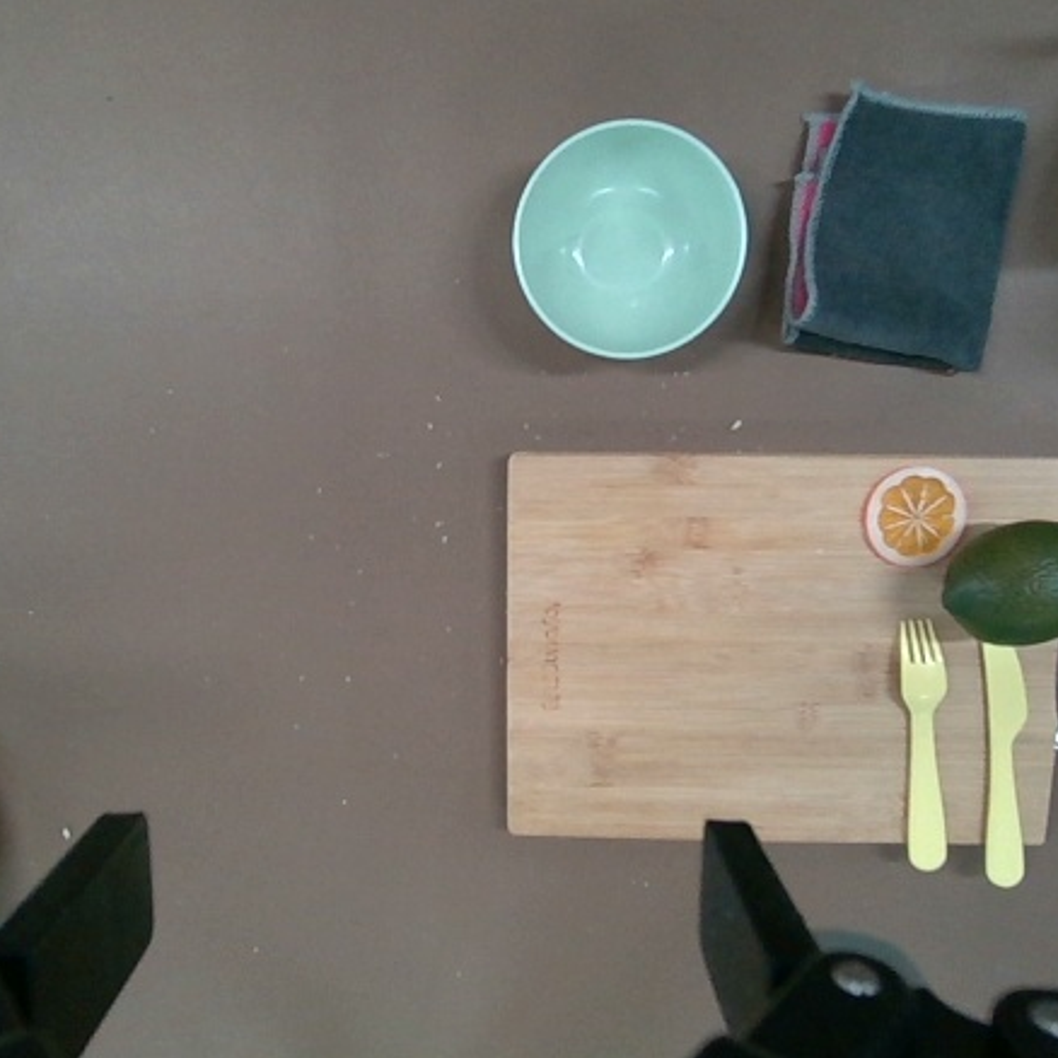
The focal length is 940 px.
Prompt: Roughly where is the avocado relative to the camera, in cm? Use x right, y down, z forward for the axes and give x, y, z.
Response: (27.4, 4.2, 48.1)

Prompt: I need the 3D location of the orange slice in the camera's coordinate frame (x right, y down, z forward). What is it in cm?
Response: (23.8, 0.4, 52.8)

